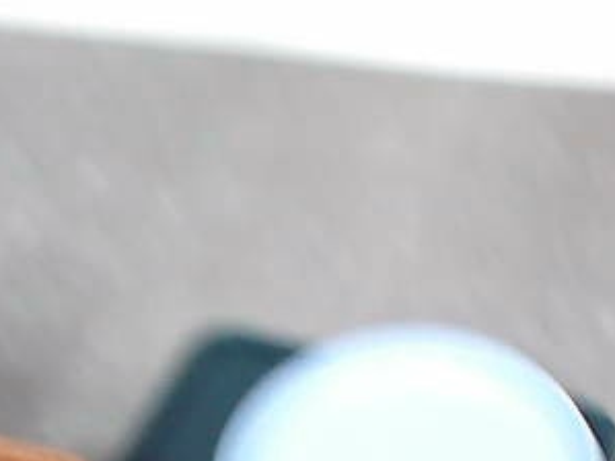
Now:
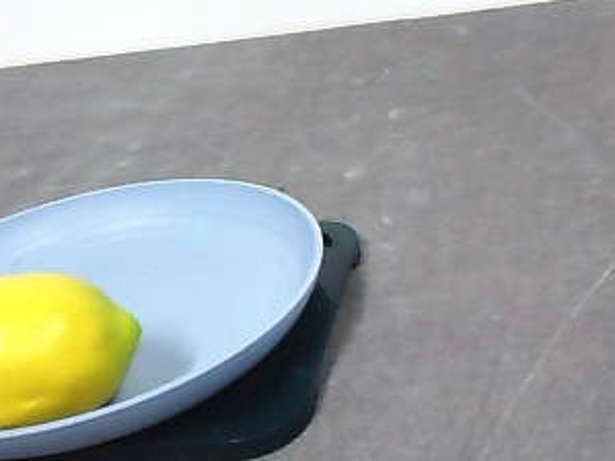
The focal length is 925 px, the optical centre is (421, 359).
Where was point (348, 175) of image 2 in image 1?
[608, 326]
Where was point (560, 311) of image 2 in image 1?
out of view
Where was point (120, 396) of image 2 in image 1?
out of view
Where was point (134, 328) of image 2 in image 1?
out of view
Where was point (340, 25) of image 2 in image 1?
[603, 81]
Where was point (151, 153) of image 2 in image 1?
[429, 238]
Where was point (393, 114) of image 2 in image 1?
out of view
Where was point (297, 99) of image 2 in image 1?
[561, 193]
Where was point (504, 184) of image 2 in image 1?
out of view
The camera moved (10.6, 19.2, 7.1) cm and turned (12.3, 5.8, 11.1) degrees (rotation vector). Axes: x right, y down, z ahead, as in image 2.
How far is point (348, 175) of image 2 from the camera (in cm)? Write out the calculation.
In image 1: (608, 326)
Lens distortion: small
With the camera's turn undone = (608, 326) rotated by (-12.3, -5.8, -11.1) degrees = (523, 498)
Disparity in y = 498 - 175 = 323 px
Pixels from centre = 498 - 359 = 139 px
Depth = (focal length × move down - pixels from centre × move ahead) / disparity = (925 × 19.2 - 139 × 7.1) / 323 = (17760 - 986.9) / 323 = 16773.1 / 323 = 51.9 cm
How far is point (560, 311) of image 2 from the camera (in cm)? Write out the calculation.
In image 1: out of view, so can't triangulate
Estimated depth ≈ 38.0 cm
